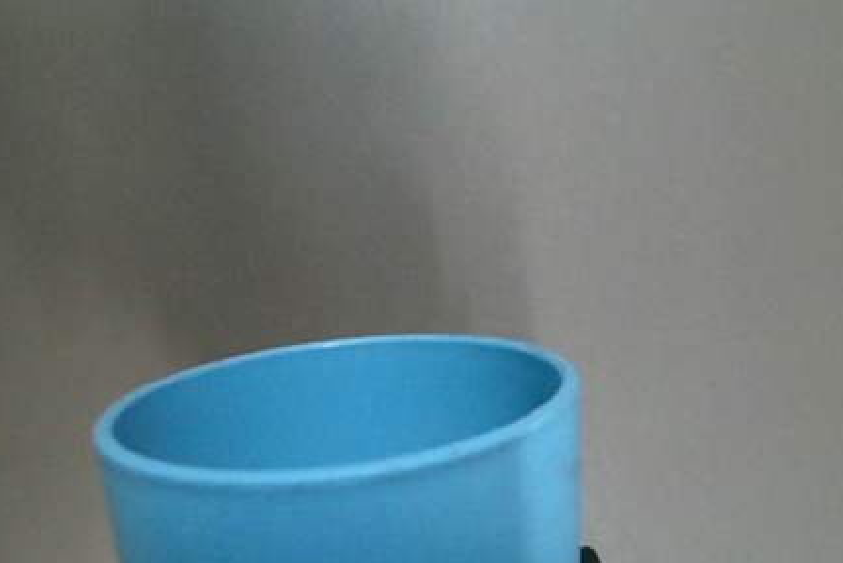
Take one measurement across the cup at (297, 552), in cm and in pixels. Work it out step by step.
Physical size ≈ 7.2 cm
Edge pixels: (118, 552), (577, 552)
Size in the image = 577 − 118 = 459 px
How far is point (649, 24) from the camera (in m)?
0.23
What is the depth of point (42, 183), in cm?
22.4
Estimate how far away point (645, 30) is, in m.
0.23
